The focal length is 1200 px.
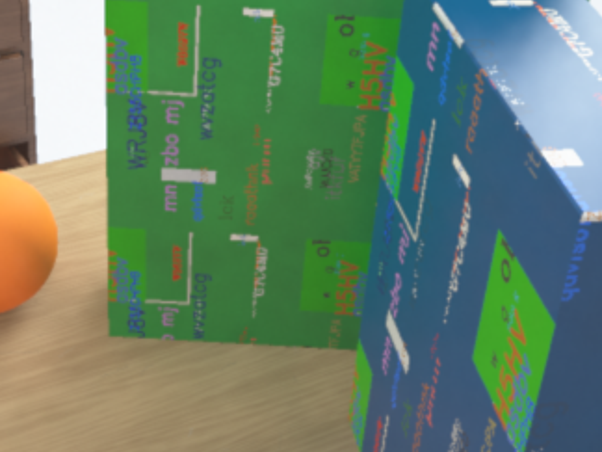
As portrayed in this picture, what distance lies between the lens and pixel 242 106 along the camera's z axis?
0.498 m

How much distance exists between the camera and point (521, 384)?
0.338 metres

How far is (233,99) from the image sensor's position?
49.6 cm

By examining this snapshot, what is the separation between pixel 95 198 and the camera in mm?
664

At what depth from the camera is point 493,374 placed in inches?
14.11

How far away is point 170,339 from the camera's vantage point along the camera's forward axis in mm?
570

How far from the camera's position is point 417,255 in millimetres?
424
